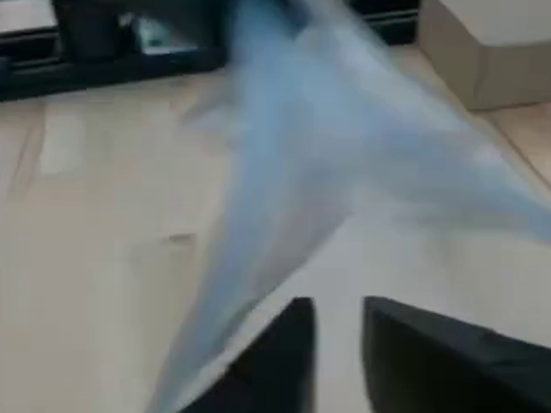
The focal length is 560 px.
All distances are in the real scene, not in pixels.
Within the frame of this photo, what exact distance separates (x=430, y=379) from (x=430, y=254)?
0.240 m

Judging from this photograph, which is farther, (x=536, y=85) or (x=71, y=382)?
(x=536, y=85)

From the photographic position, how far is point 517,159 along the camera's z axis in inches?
14.17

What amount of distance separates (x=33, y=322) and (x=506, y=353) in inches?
10.25

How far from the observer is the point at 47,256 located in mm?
310

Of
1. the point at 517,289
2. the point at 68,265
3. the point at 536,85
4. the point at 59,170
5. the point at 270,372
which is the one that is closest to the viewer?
the point at 270,372

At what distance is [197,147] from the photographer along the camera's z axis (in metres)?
0.376

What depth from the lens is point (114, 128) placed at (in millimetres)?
394

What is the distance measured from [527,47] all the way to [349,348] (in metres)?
0.243

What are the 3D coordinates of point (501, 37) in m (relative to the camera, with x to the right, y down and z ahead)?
(0.152, -0.113, 0.375)

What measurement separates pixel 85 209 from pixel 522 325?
249 mm

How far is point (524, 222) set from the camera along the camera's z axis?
12.55 inches

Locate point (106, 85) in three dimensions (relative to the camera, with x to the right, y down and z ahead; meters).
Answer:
(-0.129, -0.092, 0.433)

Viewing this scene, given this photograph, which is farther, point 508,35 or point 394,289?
point 508,35

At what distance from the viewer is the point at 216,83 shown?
43.2 cm

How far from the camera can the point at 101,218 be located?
330mm

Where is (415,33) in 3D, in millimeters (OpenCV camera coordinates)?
(115, -142, 463)

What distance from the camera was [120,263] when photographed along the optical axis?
305 mm

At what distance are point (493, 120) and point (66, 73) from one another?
31.2cm

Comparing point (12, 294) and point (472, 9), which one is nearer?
point (12, 294)

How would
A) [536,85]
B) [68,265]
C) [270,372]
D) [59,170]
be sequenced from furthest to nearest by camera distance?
[536,85], [59,170], [68,265], [270,372]

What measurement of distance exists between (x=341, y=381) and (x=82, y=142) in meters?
0.242

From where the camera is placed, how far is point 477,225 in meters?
0.318
